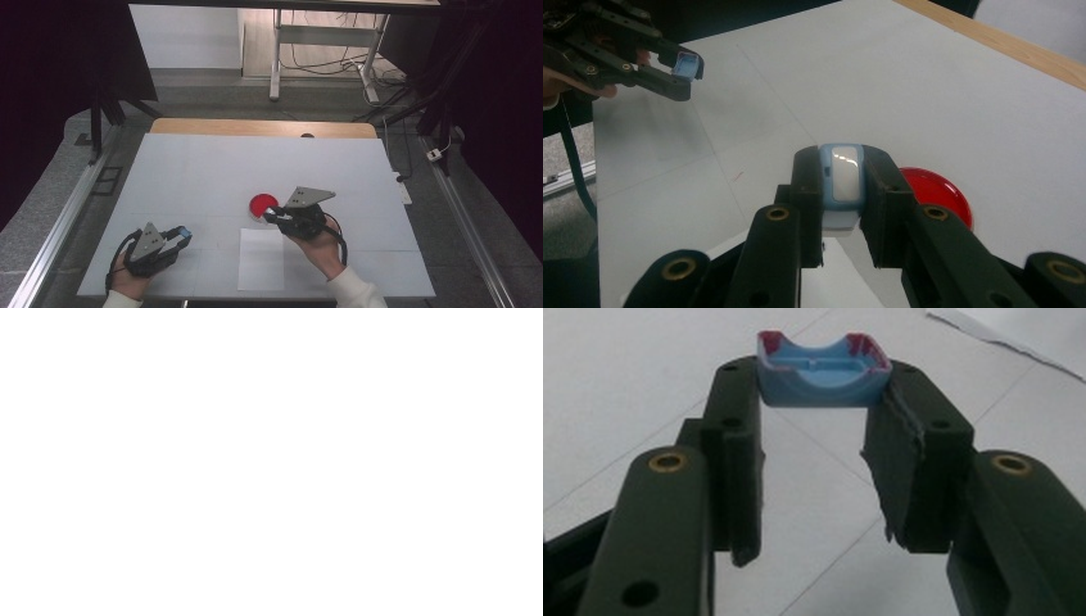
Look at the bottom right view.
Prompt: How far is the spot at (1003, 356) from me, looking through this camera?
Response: 20.0 centimetres

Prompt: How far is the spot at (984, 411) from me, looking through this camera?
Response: 18.4 centimetres

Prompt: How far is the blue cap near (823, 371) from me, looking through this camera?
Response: 8.0 centimetres

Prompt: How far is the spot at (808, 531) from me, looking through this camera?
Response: 15.9 centimetres

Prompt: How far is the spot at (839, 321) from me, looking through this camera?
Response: 22.0 centimetres

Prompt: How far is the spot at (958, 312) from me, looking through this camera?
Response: 21.4 centimetres

